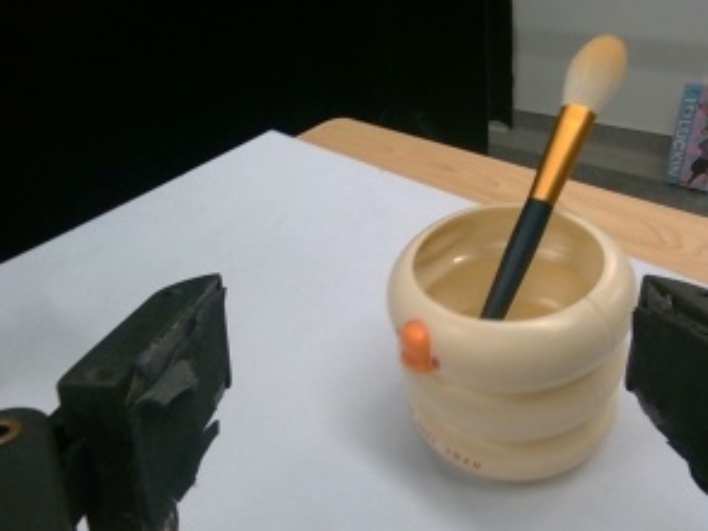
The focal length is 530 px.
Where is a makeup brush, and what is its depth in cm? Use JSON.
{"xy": [595, 76], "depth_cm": 22.5}
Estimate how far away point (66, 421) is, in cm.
6.6
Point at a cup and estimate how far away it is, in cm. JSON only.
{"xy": [513, 377], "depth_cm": 19.7}
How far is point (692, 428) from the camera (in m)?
0.080
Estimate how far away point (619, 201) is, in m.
0.439
